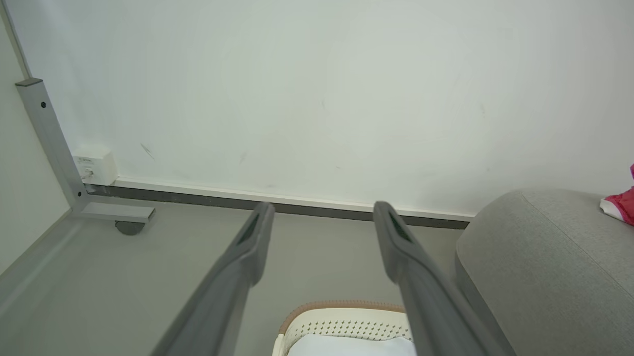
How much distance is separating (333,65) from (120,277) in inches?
28.18

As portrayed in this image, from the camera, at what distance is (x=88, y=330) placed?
0.455 meters

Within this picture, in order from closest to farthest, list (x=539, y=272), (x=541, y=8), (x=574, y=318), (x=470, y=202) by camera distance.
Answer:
(x=574, y=318), (x=539, y=272), (x=541, y=8), (x=470, y=202)

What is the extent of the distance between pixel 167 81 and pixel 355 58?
460mm

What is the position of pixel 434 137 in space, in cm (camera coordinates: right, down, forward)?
(34.3, -11.9, 72.5)

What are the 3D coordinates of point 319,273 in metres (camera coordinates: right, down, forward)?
(0.006, 0.263, 0.666)

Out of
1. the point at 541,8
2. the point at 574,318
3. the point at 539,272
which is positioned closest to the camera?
the point at 574,318

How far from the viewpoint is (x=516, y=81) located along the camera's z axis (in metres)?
0.647

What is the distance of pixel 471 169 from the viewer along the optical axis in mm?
790

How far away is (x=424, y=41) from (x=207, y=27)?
0.496 meters

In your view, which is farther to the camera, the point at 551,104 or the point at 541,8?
the point at 551,104

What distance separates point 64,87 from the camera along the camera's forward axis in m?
0.600

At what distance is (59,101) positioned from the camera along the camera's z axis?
618 millimetres

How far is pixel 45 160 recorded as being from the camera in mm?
520

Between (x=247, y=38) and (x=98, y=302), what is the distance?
667 millimetres

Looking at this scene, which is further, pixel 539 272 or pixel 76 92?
pixel 76 92

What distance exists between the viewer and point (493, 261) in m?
0.540

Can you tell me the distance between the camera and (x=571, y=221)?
1.475ft

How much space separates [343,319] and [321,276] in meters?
0.208

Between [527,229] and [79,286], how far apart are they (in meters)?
0.970

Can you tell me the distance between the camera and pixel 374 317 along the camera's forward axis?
0.456 metres

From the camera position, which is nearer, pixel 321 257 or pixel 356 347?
pixel 356 347

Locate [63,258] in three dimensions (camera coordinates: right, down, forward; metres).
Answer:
(-0.619, 0.196, 0.569)
